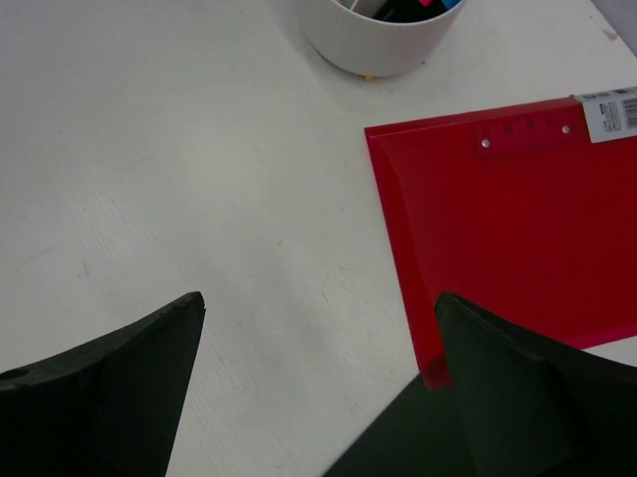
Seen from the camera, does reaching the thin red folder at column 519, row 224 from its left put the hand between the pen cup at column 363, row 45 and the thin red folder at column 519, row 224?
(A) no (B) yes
(B)
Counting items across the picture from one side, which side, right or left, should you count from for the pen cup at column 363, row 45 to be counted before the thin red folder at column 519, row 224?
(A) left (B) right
(A)
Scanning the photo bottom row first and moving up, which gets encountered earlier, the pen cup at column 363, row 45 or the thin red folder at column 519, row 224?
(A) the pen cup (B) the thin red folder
(B)
